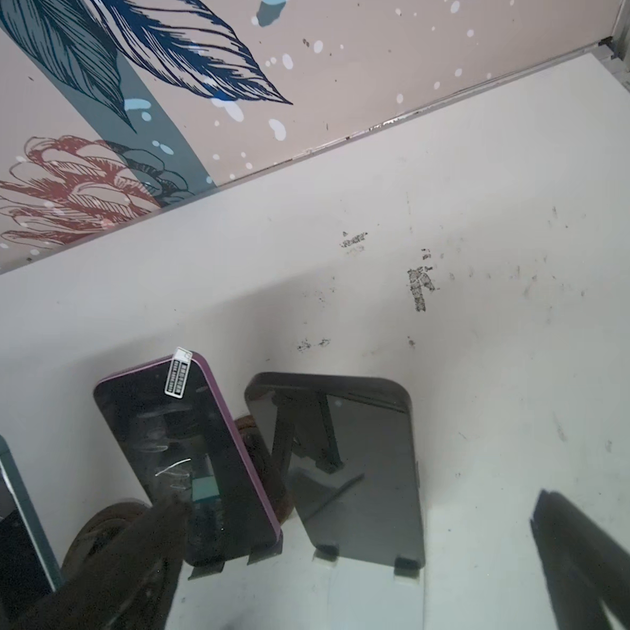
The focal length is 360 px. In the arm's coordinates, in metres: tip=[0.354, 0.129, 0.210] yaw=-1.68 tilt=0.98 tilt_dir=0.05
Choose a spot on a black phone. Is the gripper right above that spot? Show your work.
Black phone: at (347, 462)
Spot straight below the gripper: (402, 510)
Offset right in the image ≈ -0.021 m
Offset up in the image ≈ 0.019 m
Image right, in the arm's axes = (cos(yaw), sin(yaw)) = (cos(-1.68), sin(-1.68)) = (-0.109, -0.994)
Image up, in the arm's axes = (-sin(yaw), cos(yaw)) = (0.994, -0.109)
Move = offset right * image right + offset up * image up = -0.021 * (-0.109, -0.994) + 0.019 * (0.994, -0.109) = (0.021, 0.019) m
New position = tip + move = (0.354, 0.129) + (0.021, 0.019) = (0.375, 0.148) m
Distance to move = sqrt(0.021^2 + 0.019^2) = 0.028 m
Lined up (within 0.02 m)? 0.028 >= 0.02, so no
